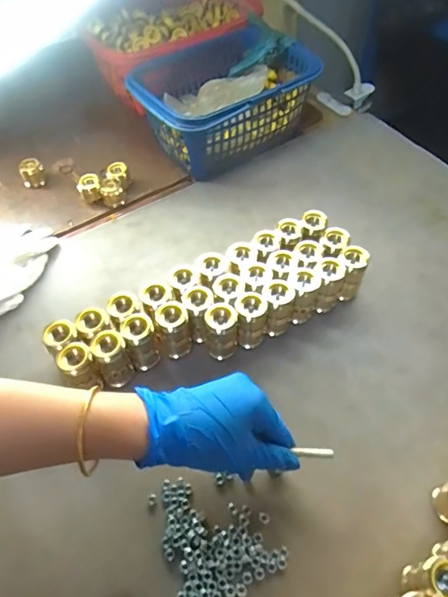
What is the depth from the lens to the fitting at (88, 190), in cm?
63.7
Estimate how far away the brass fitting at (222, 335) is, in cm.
46.8
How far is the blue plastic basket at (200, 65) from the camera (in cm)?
67.6
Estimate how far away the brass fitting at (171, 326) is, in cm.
46.9
